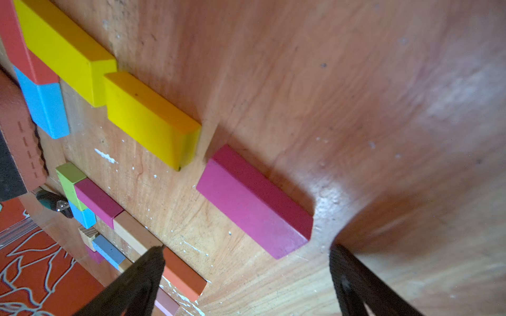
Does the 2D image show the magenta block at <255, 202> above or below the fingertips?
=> Above.
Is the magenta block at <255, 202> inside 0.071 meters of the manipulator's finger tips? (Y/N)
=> Y.
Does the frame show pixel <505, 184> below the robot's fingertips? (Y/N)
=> N.
